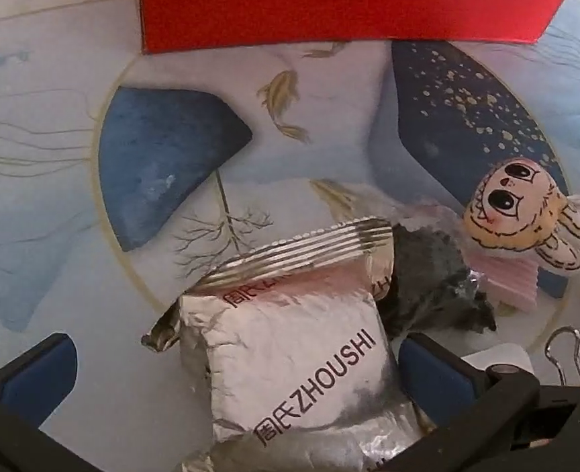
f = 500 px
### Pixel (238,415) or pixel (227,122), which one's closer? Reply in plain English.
It's pixel (238,415).

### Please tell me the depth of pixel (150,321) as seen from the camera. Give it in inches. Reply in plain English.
6.9 inches.

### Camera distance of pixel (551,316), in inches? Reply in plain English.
Its depth is about 8.1 inches.

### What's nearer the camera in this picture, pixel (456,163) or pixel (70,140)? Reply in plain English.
Pixel (70,140).

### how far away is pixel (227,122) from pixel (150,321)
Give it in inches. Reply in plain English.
I get 4.0 inches.

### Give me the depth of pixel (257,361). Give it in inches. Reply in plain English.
Pixel (257,361) sits about 5.1 inches away.

